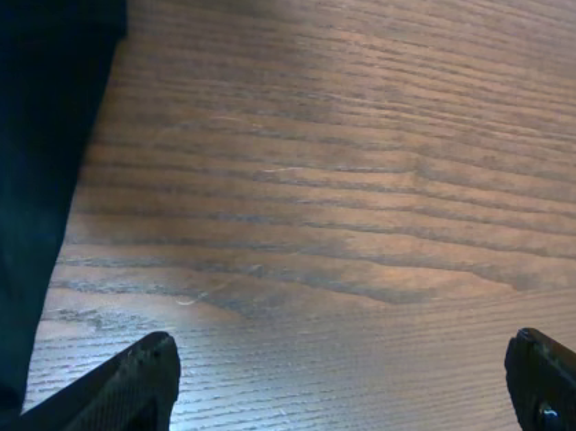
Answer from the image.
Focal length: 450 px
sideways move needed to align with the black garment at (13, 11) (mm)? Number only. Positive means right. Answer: -127
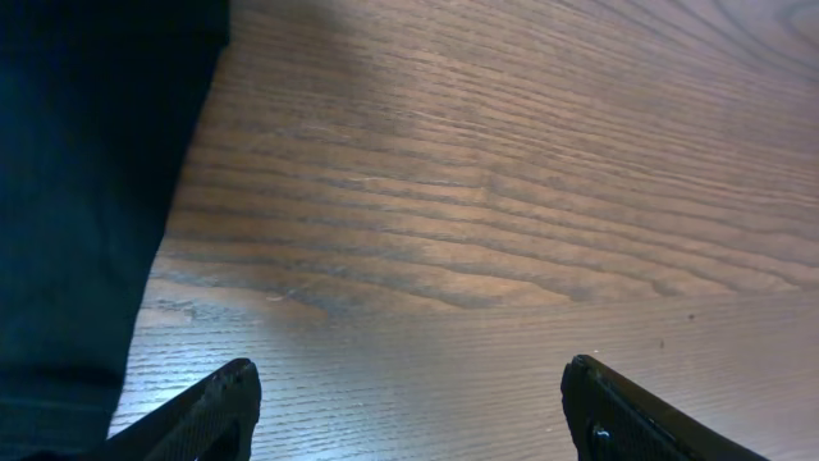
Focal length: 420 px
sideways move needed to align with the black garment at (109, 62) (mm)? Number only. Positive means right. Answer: -121
